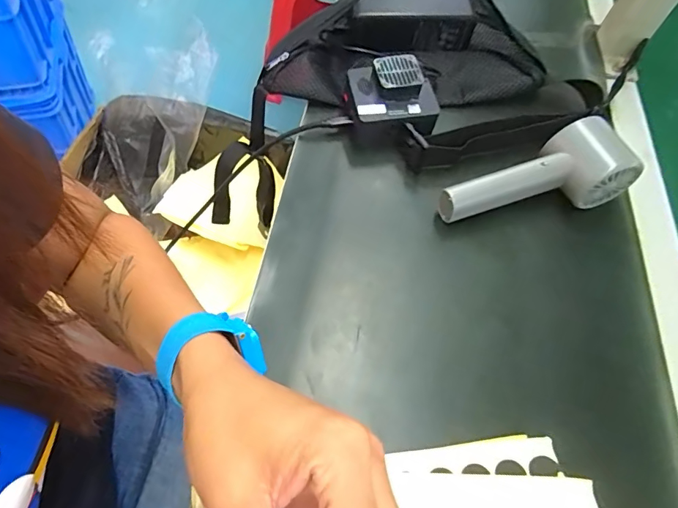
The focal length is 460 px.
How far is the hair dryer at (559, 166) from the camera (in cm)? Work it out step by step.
Opposite edges: (446, 223), (618, 133)
Real size ≈ 16.3 cm
Size in the image = √((618 - 446)² + (223 - 133)²) = 194 px
Distance = focal length · real size / size in the image = 460 · 16.3 / 194 = 38.6 cm
